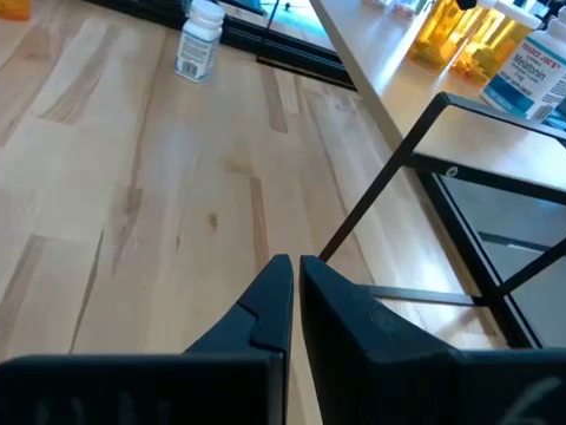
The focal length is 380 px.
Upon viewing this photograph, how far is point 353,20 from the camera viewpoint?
36.8 cm

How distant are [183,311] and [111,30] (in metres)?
0.405

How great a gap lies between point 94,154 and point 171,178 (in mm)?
68

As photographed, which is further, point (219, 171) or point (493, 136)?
point (219, 171)

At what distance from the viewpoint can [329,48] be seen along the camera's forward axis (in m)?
0.658

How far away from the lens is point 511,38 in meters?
0.341

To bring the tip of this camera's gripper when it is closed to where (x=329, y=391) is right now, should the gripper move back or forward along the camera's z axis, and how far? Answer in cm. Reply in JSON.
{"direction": "back", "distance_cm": 3.3}

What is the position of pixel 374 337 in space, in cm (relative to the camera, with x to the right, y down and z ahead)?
(1.5, 2.0, 6.3)

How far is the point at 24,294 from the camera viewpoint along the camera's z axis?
22.6cm

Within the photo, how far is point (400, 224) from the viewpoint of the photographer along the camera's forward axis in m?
0.423

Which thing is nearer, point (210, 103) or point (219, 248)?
point (219, 248)

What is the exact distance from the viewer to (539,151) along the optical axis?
0.301 metres

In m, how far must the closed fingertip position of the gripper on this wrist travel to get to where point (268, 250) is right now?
0.217

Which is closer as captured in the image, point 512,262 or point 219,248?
point 219,248

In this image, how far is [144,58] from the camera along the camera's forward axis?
464 mm

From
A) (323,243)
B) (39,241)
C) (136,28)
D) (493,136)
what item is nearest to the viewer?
(39,241)

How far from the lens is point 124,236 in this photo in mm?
281

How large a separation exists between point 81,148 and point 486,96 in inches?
14.05

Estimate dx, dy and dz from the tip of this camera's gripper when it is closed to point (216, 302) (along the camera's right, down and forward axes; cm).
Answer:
(-5.3, 4.6, 16.4)

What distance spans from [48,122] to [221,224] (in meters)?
0.179

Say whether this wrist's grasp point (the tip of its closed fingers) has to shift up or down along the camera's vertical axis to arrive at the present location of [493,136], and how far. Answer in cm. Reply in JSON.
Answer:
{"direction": "up", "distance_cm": 7.4}

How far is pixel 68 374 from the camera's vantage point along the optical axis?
0.034 metres

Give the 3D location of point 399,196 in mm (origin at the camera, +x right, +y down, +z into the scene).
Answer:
(137, -19, 463)

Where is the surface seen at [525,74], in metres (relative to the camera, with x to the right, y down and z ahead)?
(0.194, -0.110, 0.316)

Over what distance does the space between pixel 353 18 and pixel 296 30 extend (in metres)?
0.319

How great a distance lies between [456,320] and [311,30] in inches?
21.76

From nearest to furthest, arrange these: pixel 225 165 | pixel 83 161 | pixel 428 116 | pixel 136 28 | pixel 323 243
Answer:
pixel 428 116, pixel 83 161, pixel 323 243, pixel 225 165, pixel 136 28
